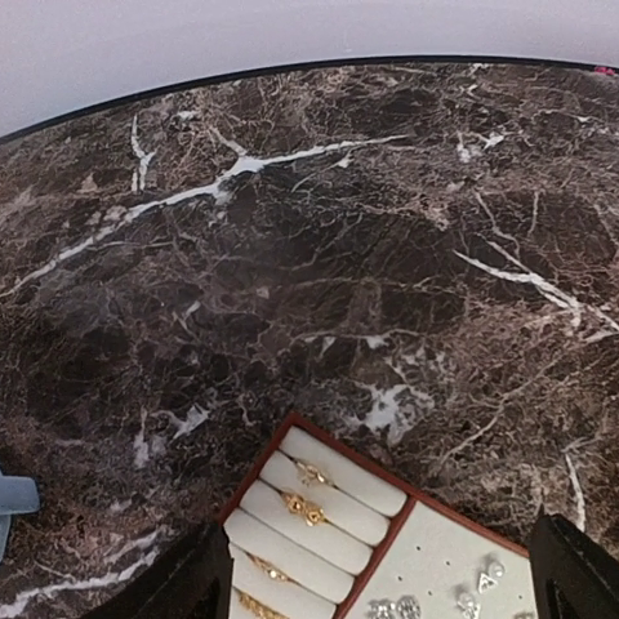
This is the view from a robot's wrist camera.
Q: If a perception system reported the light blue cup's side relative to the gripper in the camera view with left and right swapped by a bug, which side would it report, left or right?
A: Right.
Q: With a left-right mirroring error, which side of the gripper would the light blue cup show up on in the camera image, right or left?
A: Right.
